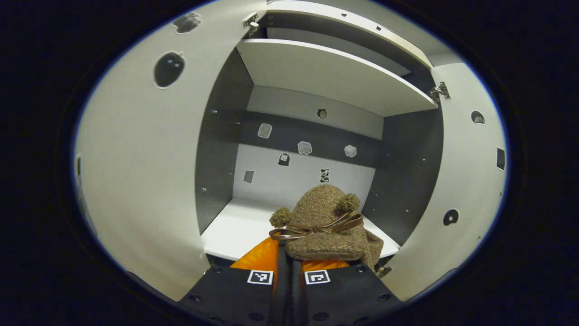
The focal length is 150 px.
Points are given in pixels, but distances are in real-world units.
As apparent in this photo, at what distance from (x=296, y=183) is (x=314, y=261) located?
1.343 ft

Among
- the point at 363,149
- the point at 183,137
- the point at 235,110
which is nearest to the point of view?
the point at 183,137

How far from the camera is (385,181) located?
0.423 metres

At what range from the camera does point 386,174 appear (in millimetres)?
420

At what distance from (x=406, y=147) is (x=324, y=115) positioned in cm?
29.7

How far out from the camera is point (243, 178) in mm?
482

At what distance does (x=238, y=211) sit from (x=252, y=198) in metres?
0.105

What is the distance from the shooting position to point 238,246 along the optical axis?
0.817 ft

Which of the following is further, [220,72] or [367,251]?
[220,72]

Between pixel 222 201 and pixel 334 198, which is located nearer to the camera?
pixel 334 198

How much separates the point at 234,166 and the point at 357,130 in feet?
1.472

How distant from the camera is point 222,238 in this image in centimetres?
26.2

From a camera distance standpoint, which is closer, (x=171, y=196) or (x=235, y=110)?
(x=171, y=196)

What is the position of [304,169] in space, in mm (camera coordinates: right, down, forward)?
(55, 13, 489)

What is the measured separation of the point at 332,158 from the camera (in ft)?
1.585

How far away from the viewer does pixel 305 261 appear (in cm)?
9.2

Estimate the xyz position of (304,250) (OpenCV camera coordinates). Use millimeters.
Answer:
(12, 76, 96)

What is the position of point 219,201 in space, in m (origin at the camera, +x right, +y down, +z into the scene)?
(-0.188, 0.110, 0.352)

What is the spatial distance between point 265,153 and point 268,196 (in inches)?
6.92

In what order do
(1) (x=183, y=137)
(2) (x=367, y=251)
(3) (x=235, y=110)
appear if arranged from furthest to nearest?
(3) (x=235, y=110) > (1) (x=183, y=137) > (2) (x=367, y=251)

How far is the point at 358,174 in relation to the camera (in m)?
0.504

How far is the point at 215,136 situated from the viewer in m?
0.260

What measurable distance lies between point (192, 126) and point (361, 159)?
520 mm
